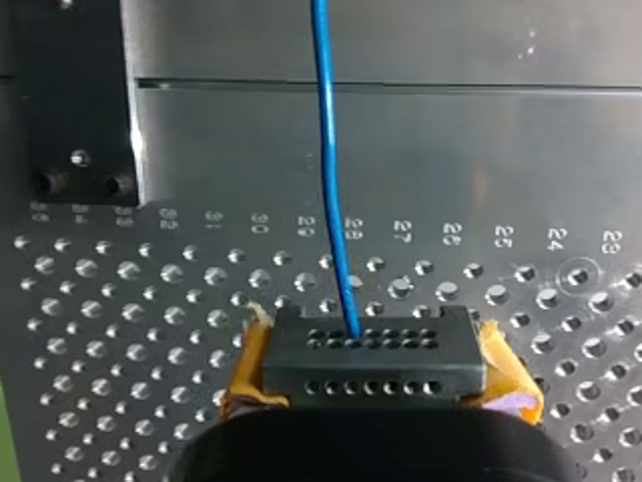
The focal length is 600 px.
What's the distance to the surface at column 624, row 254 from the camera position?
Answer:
Roughly 22.5 centimetres
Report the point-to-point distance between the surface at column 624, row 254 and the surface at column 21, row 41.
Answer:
Roughly 25.1 centimetres
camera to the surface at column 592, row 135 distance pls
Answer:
Roughly 21.6 centimetres
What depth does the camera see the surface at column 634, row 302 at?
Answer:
Roughly 22.9 centimetres
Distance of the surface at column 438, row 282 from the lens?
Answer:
Roughly 24.4 centimetres
